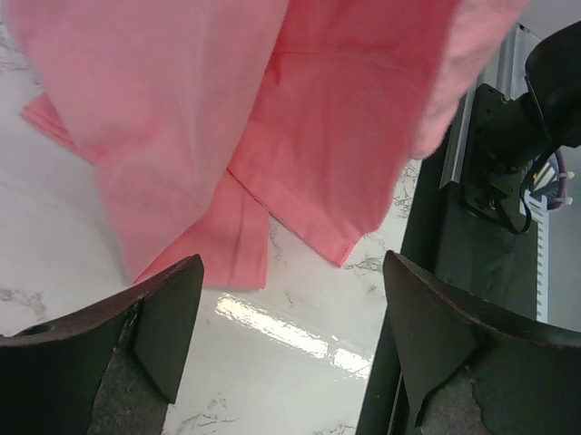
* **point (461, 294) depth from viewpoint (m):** 0.098
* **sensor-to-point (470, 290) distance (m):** 0.321
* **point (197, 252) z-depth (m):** 0.258
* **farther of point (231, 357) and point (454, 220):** point (454, 220)
